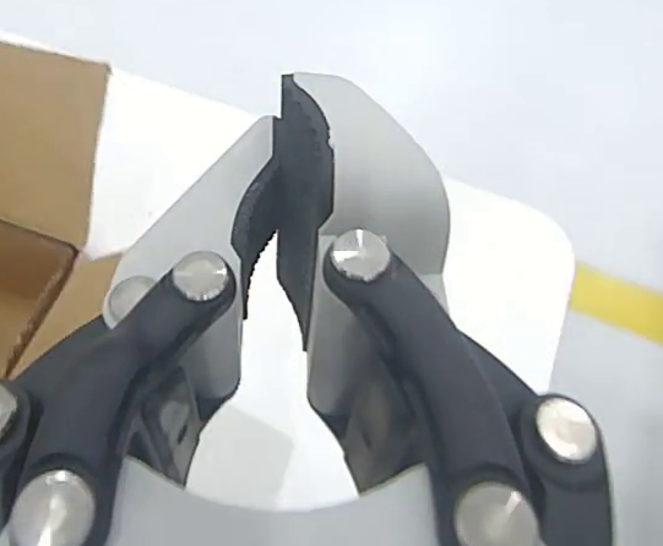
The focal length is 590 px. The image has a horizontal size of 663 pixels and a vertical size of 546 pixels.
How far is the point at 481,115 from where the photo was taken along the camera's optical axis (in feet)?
4.50

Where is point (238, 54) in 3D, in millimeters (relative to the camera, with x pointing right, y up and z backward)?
(-256, 561, -1464)

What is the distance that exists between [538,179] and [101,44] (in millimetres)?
1177

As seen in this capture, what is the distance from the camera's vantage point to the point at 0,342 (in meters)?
0.52

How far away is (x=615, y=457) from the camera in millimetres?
1069

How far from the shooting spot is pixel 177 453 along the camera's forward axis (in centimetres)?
9.0

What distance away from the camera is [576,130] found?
1.35 meters

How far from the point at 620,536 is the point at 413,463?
1.10 metres

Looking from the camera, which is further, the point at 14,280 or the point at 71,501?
the point at 14,280

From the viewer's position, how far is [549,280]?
1.746ft

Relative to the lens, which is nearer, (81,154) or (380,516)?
(380,516)

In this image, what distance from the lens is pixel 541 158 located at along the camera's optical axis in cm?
131.9

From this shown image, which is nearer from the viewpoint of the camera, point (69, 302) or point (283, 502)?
point (69, 302)

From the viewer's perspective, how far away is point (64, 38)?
4.936 feet

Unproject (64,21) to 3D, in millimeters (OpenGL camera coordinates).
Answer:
(-780, 700, -1529)

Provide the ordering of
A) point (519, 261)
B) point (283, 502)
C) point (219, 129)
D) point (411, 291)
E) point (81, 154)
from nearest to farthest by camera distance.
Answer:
1. point (411, 291)
2. point (81, 154)
3. point (283, 502)
4. point (519, 261)
5. point (219, 129)

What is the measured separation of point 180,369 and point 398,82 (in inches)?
56.05

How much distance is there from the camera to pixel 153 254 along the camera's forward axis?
93 millimetres

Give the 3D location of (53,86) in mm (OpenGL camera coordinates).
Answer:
(-173, 110, -335)

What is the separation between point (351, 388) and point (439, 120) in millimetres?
1343

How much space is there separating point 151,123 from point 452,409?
0.61 metres

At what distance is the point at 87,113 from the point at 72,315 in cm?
12.0

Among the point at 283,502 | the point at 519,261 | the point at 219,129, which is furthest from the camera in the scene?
the point at 219,129
